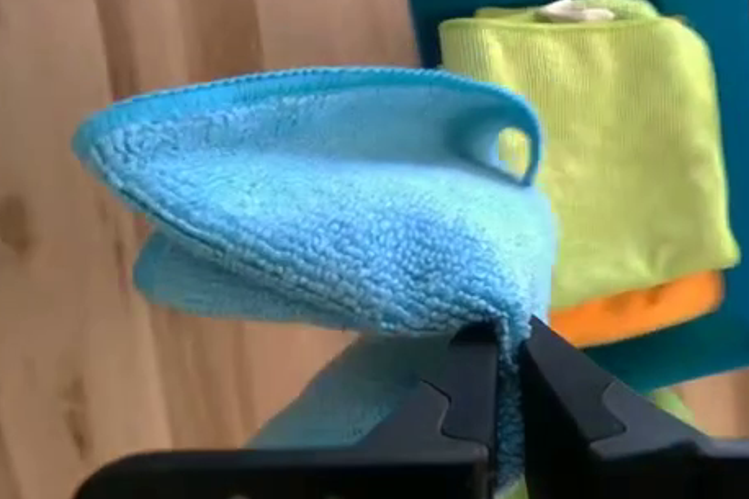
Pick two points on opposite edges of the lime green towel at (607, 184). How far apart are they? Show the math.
Actual size ≈ 14.3 cm
Edge pixels: (567, 23), (633, 288)
Apparent size = √((633 − 567)² + (288 − 23)²) = 273 px
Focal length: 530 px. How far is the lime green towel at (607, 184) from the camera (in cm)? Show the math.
Distance from the camera = focal length × actual size ÷ apparent size = 530 × 14.3 ÷ 273 = 27.8 cm
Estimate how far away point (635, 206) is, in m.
0.281
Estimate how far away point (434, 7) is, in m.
0.283
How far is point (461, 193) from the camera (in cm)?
12.0
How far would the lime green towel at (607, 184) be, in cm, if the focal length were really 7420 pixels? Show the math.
Distance from the camera = focal length × actual size ÷ apparent size = 7420 × 14.3 ÷ 273 = 388.7 cm
